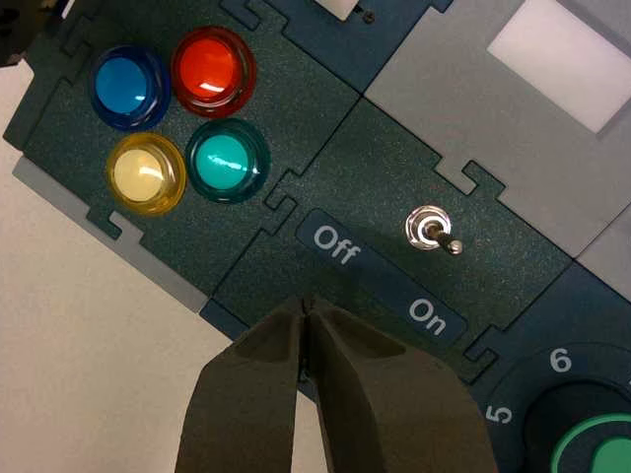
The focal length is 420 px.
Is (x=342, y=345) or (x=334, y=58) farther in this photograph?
(x=334, y=58)

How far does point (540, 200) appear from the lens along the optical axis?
0.162 meters

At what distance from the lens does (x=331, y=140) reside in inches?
6.32

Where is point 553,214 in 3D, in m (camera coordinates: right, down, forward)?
(0.088, -0.008, 0.163)

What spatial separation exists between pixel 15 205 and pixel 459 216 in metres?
0.269

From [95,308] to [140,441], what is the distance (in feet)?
0.341

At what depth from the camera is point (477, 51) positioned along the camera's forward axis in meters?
0.153

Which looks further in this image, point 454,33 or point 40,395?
point 40,395

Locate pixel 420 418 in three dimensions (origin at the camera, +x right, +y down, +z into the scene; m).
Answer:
(0.018, 0.031, 0.072)

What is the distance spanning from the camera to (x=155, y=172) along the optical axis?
15.8 cm

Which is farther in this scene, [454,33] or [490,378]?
[490,378]

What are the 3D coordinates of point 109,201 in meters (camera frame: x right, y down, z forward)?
(-0.086, -0.015, 0.168)

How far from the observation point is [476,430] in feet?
0.240

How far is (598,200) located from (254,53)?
0.138 metres

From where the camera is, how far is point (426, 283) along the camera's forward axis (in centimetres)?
17.0

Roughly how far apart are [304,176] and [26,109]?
0.119m

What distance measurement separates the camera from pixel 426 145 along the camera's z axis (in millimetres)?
160

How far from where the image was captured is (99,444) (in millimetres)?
293

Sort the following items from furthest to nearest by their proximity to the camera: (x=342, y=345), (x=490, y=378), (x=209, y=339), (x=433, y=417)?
(x=209, y=339)
(x=490, y=378)
(x=342, y=345)
(x=433, y=417)

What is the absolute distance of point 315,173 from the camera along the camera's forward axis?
163 mm

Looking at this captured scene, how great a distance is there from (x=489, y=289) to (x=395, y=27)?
0.105 metres

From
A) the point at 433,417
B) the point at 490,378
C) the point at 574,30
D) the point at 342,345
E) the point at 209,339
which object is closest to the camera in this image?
the point at 433,417

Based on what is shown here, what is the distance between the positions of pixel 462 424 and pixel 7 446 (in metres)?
0.366
